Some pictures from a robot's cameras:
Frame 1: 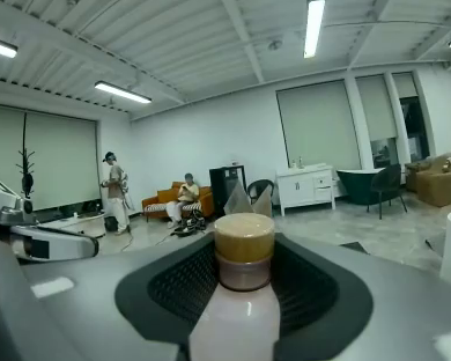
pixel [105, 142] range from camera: 12 ft
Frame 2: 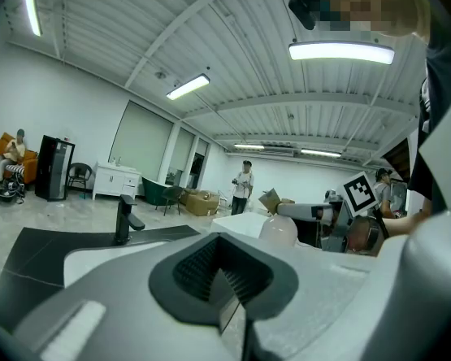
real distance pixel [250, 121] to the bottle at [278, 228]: 11 ft
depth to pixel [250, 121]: 10 ft
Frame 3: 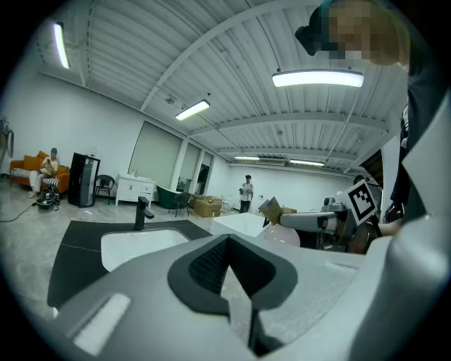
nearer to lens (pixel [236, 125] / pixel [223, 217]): pixel [223, 217]
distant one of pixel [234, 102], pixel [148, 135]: pixel [148, 135]
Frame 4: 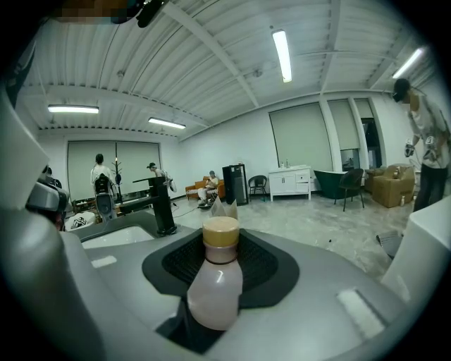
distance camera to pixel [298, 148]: 8 ft
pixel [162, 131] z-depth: 11 ft
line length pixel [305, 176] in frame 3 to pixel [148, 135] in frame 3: 19 ft
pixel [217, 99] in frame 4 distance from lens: 8 ft
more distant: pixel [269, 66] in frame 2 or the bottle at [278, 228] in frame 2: pixel [269, 66] in frame 2
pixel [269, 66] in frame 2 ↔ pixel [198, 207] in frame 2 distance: 10 ft
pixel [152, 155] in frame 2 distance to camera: 10 ft
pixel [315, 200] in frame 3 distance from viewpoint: 11 ft
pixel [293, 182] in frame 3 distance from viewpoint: 13 ft
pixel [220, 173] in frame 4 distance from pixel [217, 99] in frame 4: 8 ft
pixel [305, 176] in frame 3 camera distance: 12 ft
